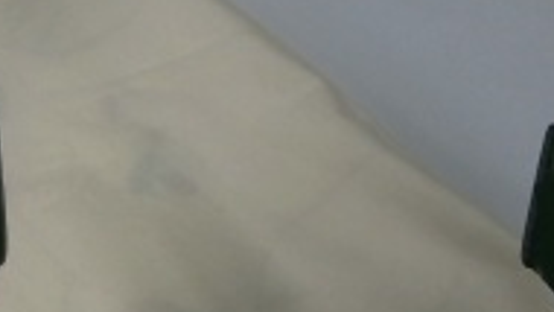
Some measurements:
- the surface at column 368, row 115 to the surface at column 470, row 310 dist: 7 cm.
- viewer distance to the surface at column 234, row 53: 24 cm.
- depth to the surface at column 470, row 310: 19 cm.
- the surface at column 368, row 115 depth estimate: 23 cm.
